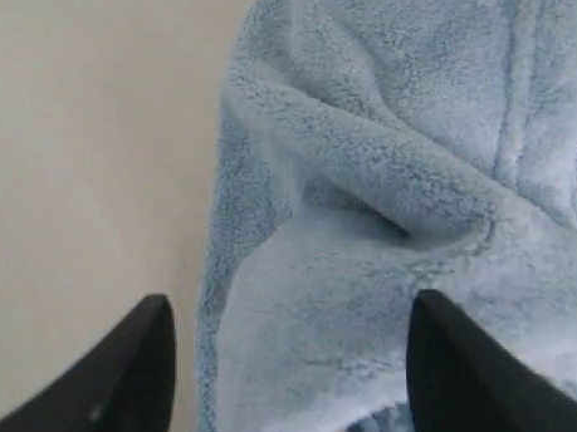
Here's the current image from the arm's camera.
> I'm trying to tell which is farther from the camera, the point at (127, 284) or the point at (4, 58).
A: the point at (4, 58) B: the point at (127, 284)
A
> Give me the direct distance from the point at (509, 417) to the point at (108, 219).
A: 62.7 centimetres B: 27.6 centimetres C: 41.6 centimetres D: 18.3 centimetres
B
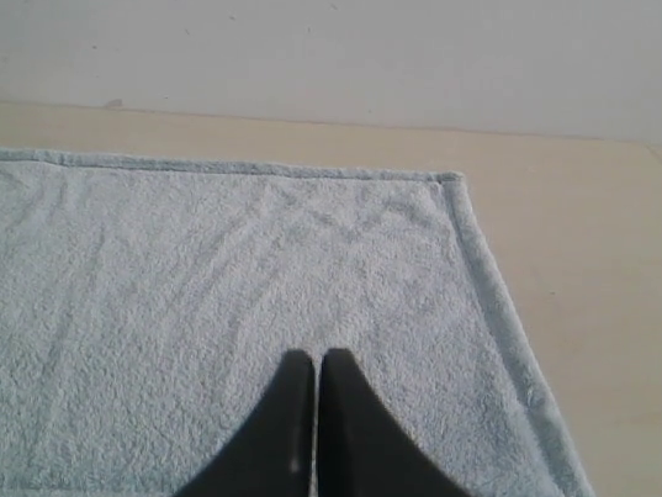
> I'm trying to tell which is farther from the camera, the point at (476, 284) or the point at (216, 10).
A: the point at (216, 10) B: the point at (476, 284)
A
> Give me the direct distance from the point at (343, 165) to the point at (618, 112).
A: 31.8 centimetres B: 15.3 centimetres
A
